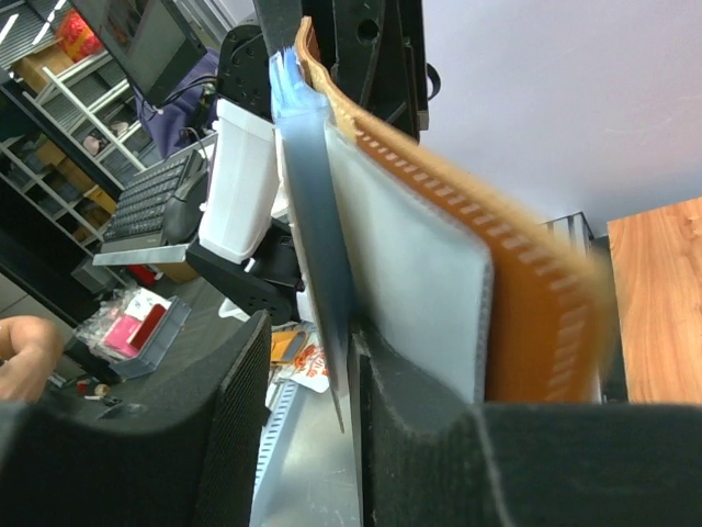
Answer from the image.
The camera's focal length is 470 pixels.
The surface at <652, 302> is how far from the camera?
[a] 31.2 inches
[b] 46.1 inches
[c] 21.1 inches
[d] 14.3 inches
[c] 21.1 inches
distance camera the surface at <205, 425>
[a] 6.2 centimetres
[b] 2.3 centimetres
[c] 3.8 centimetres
[a] 6.2 centimetres
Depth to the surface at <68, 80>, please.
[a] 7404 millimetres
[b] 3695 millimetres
[b] 3695 millimetres
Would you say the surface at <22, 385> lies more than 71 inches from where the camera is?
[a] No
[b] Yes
[a] No
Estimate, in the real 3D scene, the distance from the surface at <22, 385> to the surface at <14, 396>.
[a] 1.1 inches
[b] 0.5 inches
[a] 1.1 inches
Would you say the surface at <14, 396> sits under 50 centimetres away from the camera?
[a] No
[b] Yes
[a] No
